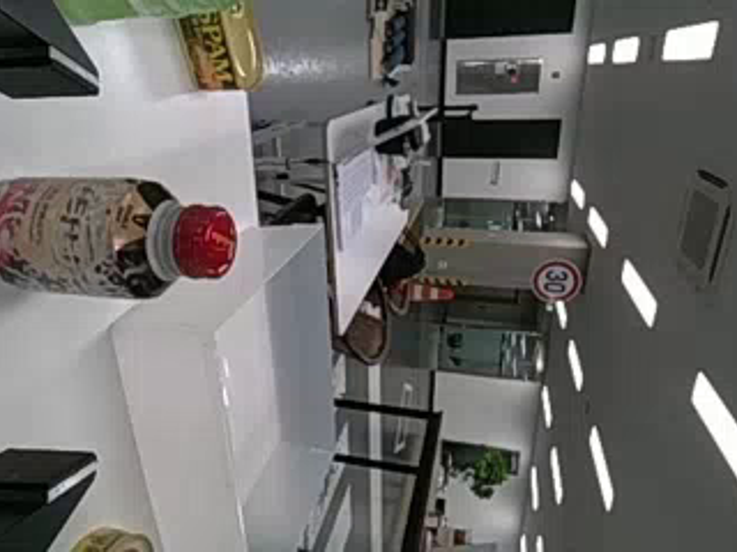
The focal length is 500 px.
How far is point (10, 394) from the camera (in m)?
0.30
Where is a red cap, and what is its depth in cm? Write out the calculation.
Pixel: (206, 233)
Opposite edges: (204, 205), (204, 277)
Size in pixels = 277 - 205 = 72 px
Actual size ≈ 3.6 cm
Depth = focal length · actual size / size in pixels = 500 · 3.6 / 72 = 25.0 cm
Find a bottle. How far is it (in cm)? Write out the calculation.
Pixel: (84, 235)
Opposite edges: (107, 180), (107, 295)
Size in pixels = 295 - 180 = 115 px
Actual size ≈ 5.8 cm
Depth = focal length · actual size / size in pixels = 500 · 5.8 / 115 = 25.2 cm
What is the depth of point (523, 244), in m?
8.24
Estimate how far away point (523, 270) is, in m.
8.36
